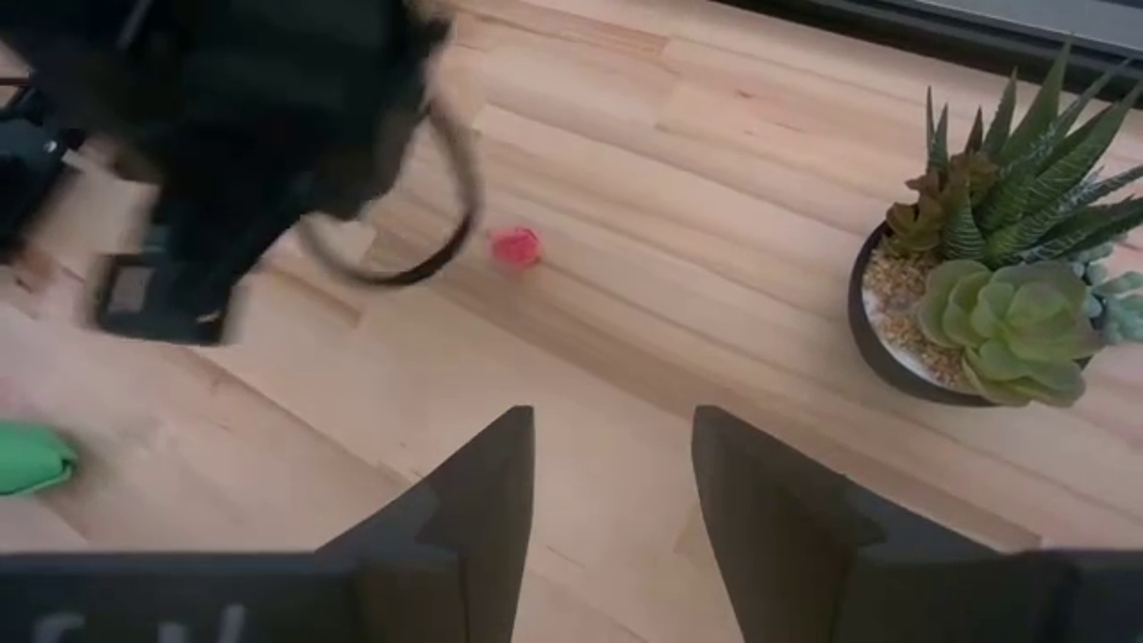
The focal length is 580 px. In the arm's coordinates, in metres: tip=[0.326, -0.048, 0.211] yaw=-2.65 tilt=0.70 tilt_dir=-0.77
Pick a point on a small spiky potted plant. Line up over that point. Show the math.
Small spiky potted plant: at (990, 306)
Going straight down, the gripper lands at: (686, 473)
Offset right in the picture: about 0.133 m
Offset up in the picture: about 0.064 m
Picture right, in the arm's axes = (cos(yaw), sin(yaw)) = (cos(-2.65), sin(-2.65)) = (-0.882, -0.472)
Picture up, in the arm's axes = (-sin(yaw), cos(yaw)) = (0.472, -0.882)
Move = offset right * picture right + offset up * picture up = 0.133 * (-0.882, -0.472) + 0.064 * (0.472, -0.882) = (-0.087, -0.119) m
Goal = tip + move = (0.326, -0.048) + (-0.087, -0.119) = (0.239, -0.167) m
Length of the move = sqrt((-0.087)^2 + (-0.119)^2) = 0.147 m
Lined up to begin with (within 0.02 m)? 0.147 >= 0.02, so no
